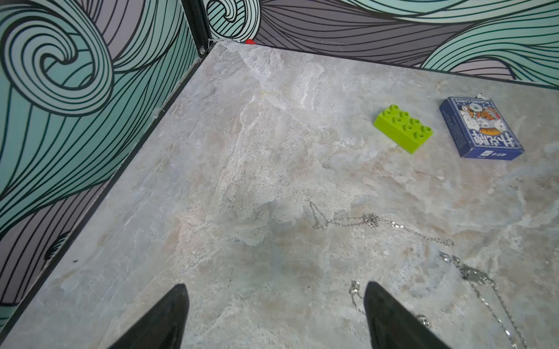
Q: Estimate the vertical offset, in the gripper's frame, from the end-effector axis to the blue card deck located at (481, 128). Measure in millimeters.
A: 28 millimeters up.
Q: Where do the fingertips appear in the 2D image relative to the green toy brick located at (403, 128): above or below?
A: Below.
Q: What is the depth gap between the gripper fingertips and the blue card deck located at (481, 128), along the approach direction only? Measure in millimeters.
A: 189 millimeters.
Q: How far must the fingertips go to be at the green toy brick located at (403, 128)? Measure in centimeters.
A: 25.5 centimeters.
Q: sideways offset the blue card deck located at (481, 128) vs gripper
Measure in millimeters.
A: 264 millimeters right.
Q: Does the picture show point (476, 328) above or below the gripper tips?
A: Below.
